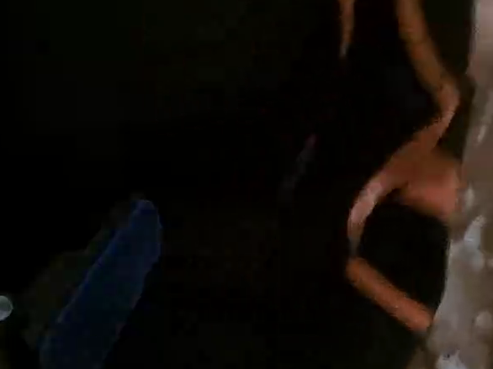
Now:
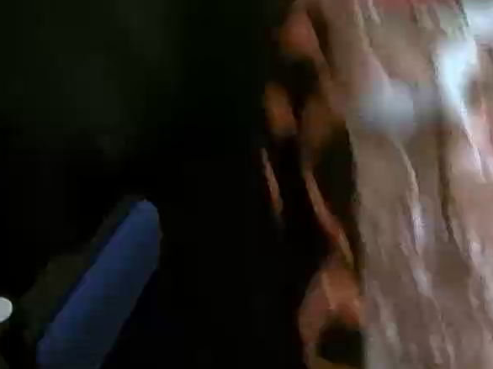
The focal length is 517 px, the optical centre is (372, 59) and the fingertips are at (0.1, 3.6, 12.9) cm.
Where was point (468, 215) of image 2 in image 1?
out of view
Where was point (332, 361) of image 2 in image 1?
[399, 289]
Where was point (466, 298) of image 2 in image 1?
out of view
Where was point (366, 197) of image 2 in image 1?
[470, 56]
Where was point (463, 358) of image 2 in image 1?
out of view
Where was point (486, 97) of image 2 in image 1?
out of view
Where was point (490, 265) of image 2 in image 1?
out of view
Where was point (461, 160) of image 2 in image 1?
out of view
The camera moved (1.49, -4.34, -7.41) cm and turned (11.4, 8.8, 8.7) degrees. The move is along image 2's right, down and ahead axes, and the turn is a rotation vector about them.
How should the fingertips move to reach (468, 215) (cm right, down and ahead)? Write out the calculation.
In image 1: out of view, so can't triangulate
Depth ≈ 30.4 cm
Right of the camera ≈ 5.9 cm
Down from the camera ≈ 9.6 cm
Offset = (right, down, depth) - fingertips = (5.9, 9.6, 30.4) - (0.1, 3.6, 12.9) = (5.8, 6.0, 17.5) cm
Between the fingers? no
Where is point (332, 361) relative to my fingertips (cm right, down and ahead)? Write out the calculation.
In image 1: (399, 289)
Lens distortion: too large to triangulate
Depth ≈ 21.9 cm
Right of the camera ≈ -1.9 cm
Down from the camera ≈ 14.7 cm
Offset = (right, down, depth) - fingertips = (-1.9, 14.7, 21.9) - (0.1, 3.6, 12.9) = (-2.0, 11.1, 9.0) cm
Between the fingers? no
